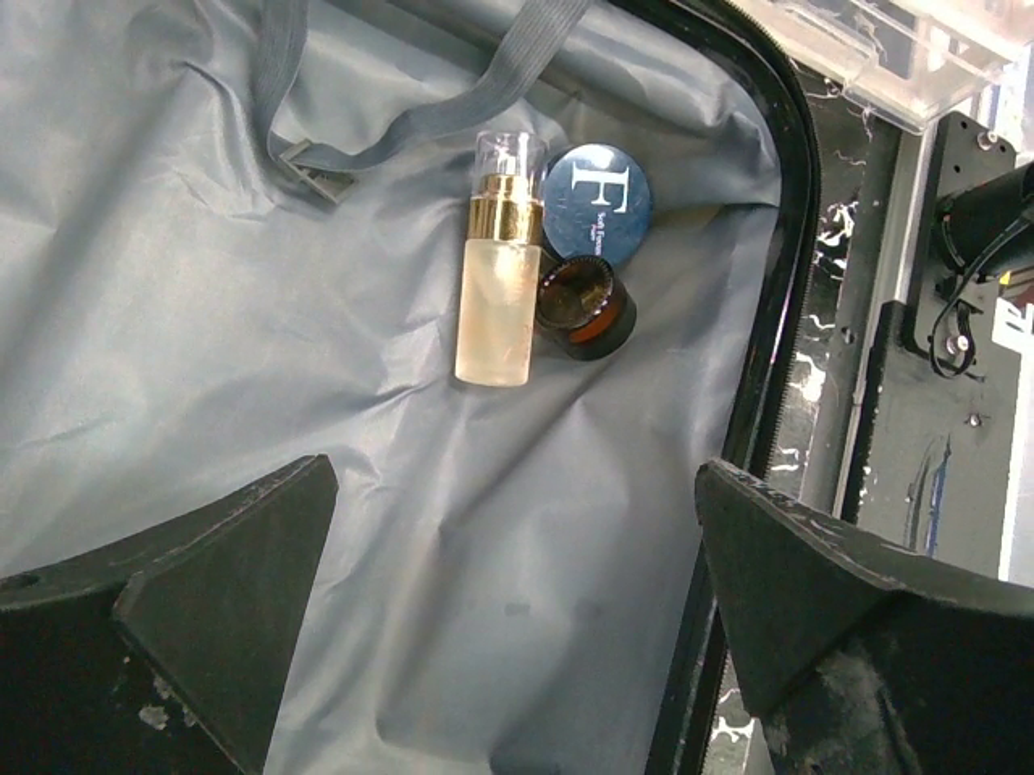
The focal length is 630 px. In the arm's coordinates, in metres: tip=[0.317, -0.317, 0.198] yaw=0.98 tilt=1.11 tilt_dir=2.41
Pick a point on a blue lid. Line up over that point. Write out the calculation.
Blue lid: at (598, 201)
Going straight down, the gripper lands at: (419, 503)
Error right in the image ≈ 0.082 m
Error up in the image ≈ 0.155 m
Image right, in the arm's axes = (cos(yaw), sin(yaw)) = (cos(0.98), sin(0.98)) = (0.557, 0.830)
Image up, in the arm's axes = (-sin(yaw), cos(yaw)) = (-0.830, 0.557)
Move = error right × image right + error up × image up = 0.082 × (0.557, 0.830) + 0.155 × (-0.830, 0.557) = (-0.083, 0.154) m
Goal = tip + move = (0.317, -0.317) + (-0.083, 0.154) = (0.234, -0.163) m
Distance to move = √((-0.083)² + 0.154²) = 0.175 m
Already lined up (within 0.02 m)? 0.175 ≥ 0.02, so no
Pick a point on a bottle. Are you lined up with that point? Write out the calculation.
Bottle: at (504, 226)
Going straight down, the gripper lands at: (419, 503)
Error right in the image ≈ 0.028 m
Error up in the image ≈ 0.126 m
Image right, in the arm's axes = (cos(yaw), sin(yaw)) = (cos(0.98), sin(0.98)) = (0.557, 0.830)
Image up, in the arm's axes = (-sin(yaw), cos(yaw)) = (-0.830, 0.557)
Move = error right × image right + error up × image up = 0.028 × (0.557, 0.830) + 0.126 × (-0.830, 0.557) = (-0.089, 0.093) m
Goal = tip + move = (0.317, -0.317) + (-0.089, 0.093) = (0.228, -0.224) m
Distance to move = √((-0.089)² + 0.093²) = 0.129 m
Lined up (within 0.02 m)? 0.129 ≥ 0.02, so no
